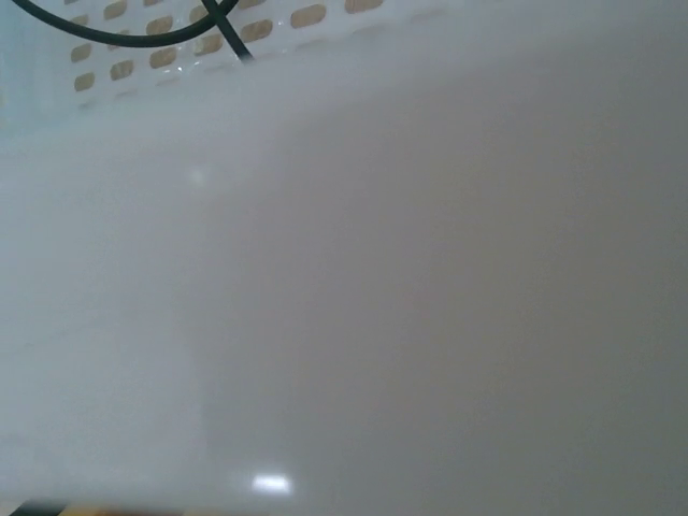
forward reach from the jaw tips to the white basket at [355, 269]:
0.038 meters
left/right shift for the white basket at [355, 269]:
0.003 meters right
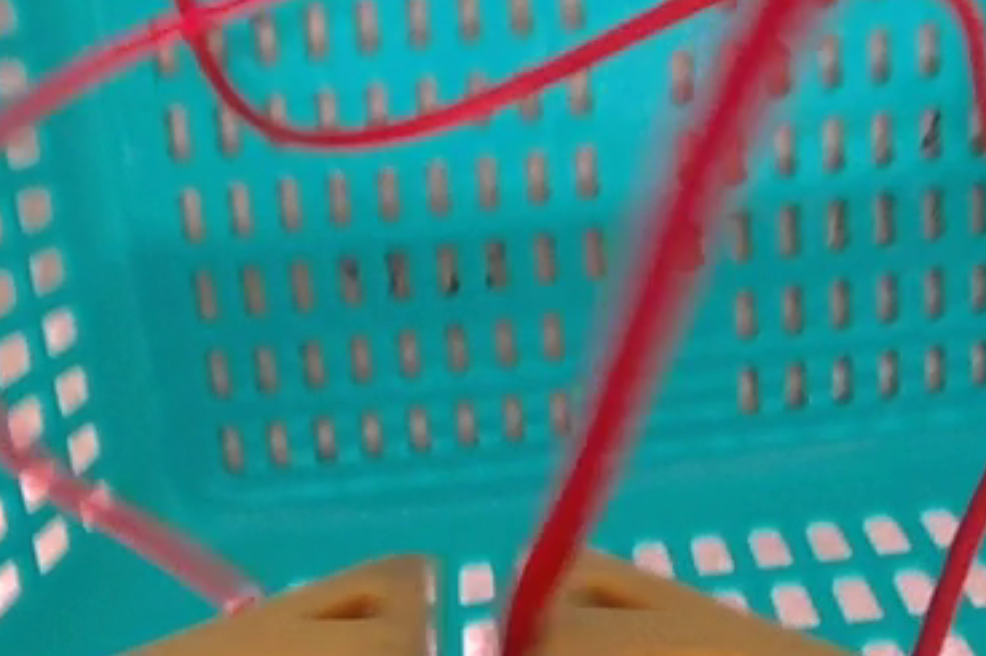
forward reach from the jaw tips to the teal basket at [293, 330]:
0.097 meters
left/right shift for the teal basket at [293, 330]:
0.035 meters left
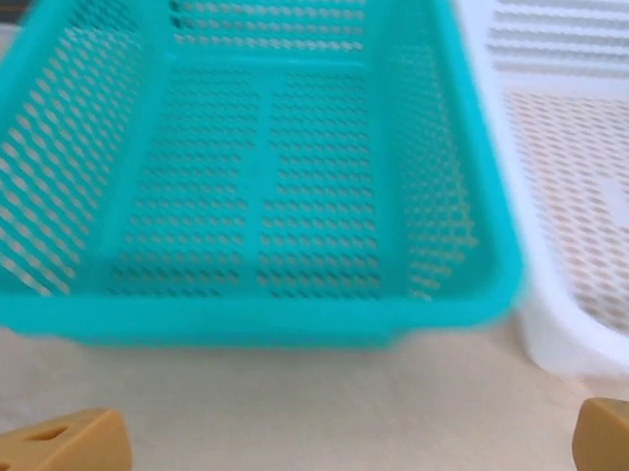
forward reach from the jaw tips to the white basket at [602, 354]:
0.083 meters
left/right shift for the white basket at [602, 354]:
0.099 meters right
